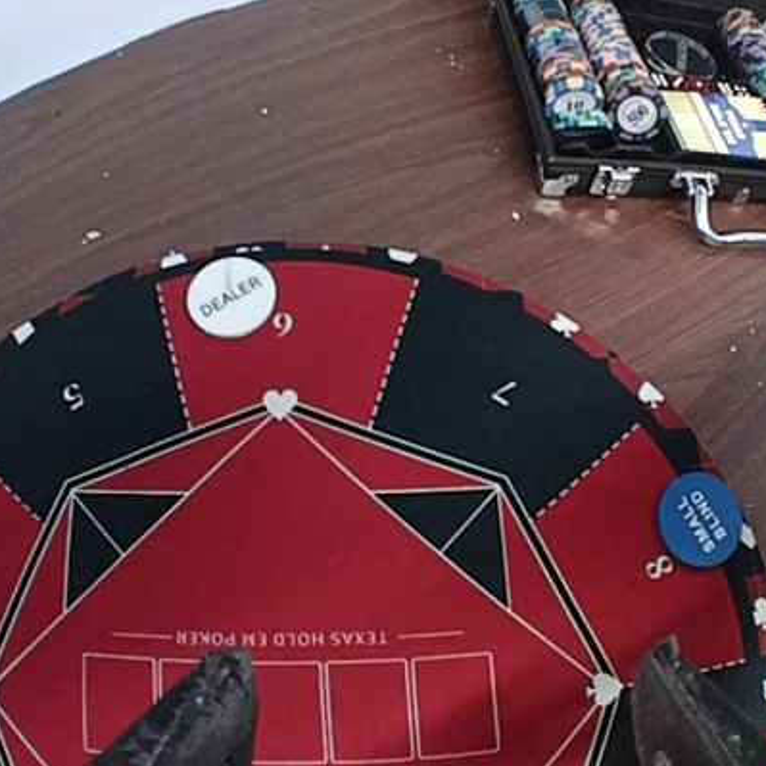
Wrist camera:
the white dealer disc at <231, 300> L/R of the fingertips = left
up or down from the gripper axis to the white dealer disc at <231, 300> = down
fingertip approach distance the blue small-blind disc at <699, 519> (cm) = 17.5
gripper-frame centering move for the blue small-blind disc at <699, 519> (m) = right 0.126 / down 0.112
